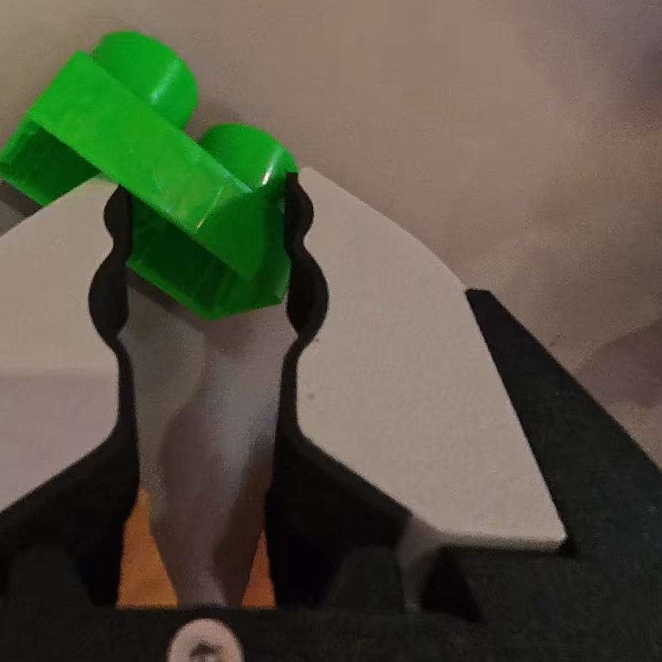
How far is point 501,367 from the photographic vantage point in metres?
0.087

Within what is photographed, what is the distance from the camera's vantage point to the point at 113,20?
139 mm

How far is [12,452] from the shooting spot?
0.220 ft

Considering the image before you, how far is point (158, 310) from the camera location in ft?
0.521

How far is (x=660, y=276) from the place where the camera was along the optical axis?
0.238m

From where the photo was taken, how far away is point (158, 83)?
0.121 meters

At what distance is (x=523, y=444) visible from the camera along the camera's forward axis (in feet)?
0.258

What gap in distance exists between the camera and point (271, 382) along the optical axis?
0.178m

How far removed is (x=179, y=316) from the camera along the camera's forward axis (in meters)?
0.162
